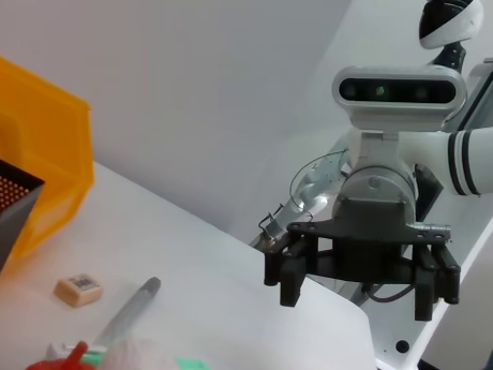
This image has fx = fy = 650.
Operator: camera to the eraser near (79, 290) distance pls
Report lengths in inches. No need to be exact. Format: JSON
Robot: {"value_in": 19}
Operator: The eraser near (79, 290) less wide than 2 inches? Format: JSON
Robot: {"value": true}
